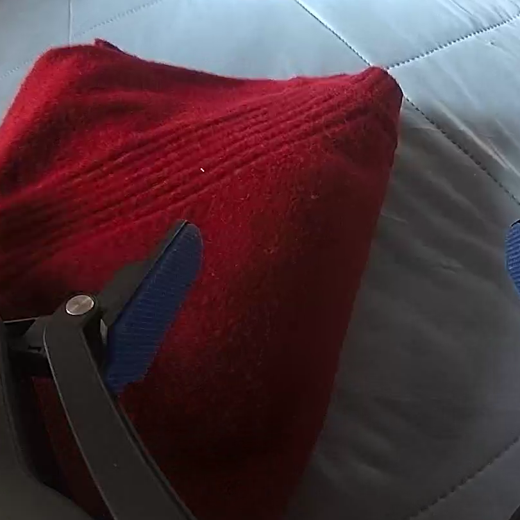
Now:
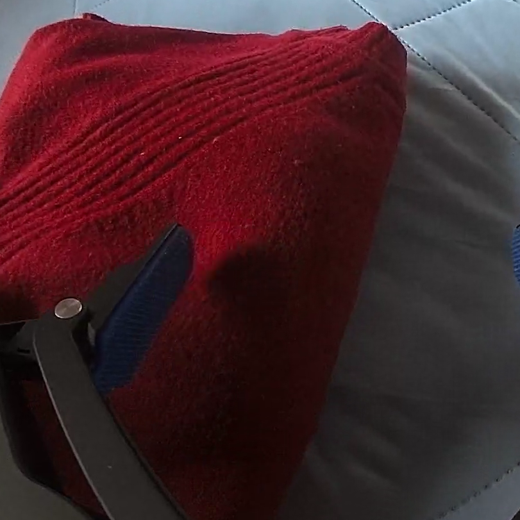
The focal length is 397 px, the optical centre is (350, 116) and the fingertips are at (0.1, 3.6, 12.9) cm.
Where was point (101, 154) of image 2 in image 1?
[121, 179]
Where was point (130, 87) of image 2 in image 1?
[152, 124]
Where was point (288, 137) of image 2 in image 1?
[305, 172]
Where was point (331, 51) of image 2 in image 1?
[336, 92]
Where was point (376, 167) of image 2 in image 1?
[373, 196]
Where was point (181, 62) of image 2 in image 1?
[200, 103]
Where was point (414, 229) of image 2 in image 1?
[402, 255]
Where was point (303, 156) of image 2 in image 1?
[318, 190]
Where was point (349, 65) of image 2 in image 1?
[354, 105]
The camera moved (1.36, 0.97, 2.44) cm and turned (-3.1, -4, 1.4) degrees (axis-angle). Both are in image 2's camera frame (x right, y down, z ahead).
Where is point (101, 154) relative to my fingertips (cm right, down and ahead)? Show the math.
Match in image 1: (121, 179)
Lens distortion: too large to triangulate
Depth by eye ~ 13.6 cm
Right of the camera ~ -10.0 cm
Down from the camera ~ 1.5 cm
Offset = (right, down, depth) - fingertips = (-10.0, 1.5, 13.6) - (0.1, 3.6, 12.9) = (-10.1, -2.1, 0.7) cm
Between the fingers? no
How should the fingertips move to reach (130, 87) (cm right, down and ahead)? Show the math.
Match in image 1: (152, 124)
Lens distortion: too large to triangulate
Depth by eye ~ 16.1 cm
Right of the camera ~ -10.0 cm
Down from the camera ~ -1.3 cm
Offset = (right, down, depth) - fingertips = (-10.0, -1.3, 16.1) - (0.1, 3.6, 12.9) = (-10.1, -4.9, 3.2) cm
Between the fingers? no
